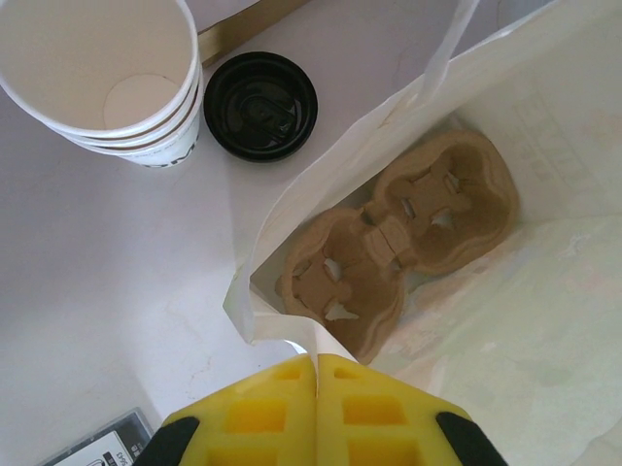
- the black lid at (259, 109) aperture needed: 8.9 cm
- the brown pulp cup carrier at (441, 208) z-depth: 32.8 cm
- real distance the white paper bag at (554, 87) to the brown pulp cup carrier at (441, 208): 12.2 cm
